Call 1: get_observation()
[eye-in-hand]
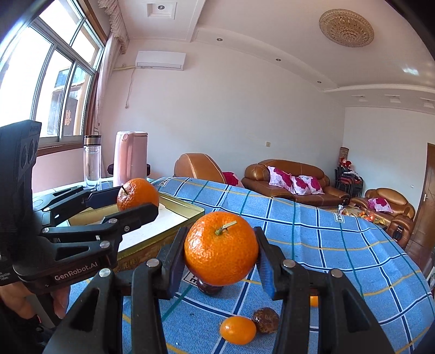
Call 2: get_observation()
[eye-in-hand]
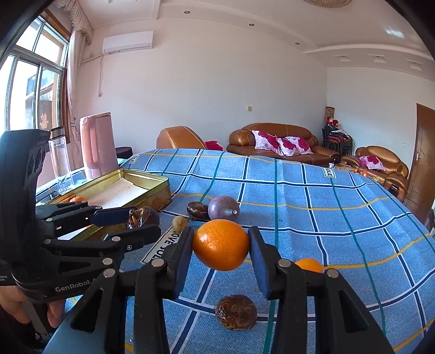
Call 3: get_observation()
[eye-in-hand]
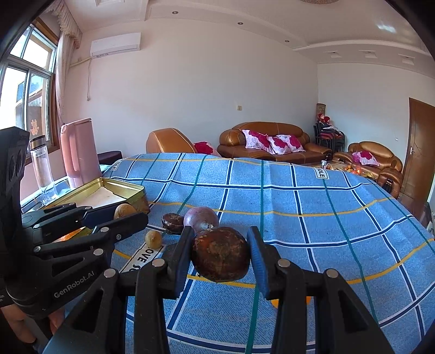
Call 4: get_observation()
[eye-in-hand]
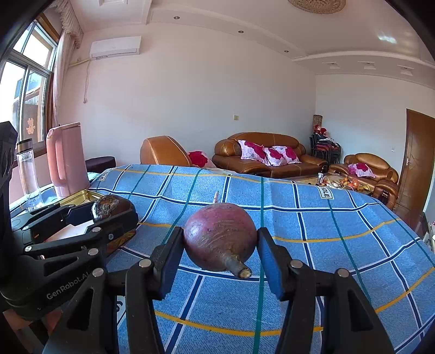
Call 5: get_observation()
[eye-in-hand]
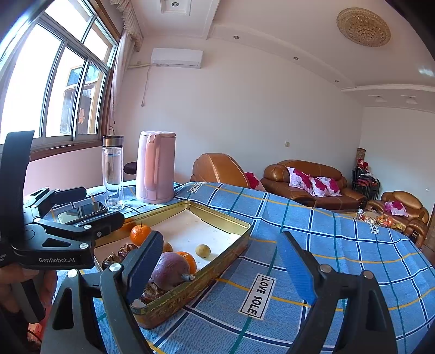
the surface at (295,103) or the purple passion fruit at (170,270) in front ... the purple passion fruit at (170,270)
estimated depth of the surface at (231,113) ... 246 cm
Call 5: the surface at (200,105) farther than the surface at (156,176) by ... 186 cm
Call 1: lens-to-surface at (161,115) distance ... 230 cm
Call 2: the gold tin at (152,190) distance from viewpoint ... 29 cm
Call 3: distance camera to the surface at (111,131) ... 199 cm
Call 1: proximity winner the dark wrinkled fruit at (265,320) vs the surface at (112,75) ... the dark wrinkled fruit at (265,320)
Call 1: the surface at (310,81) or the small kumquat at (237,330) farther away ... the surface at (310,81)
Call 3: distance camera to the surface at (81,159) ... 39 cm
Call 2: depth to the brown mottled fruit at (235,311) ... 12 cm
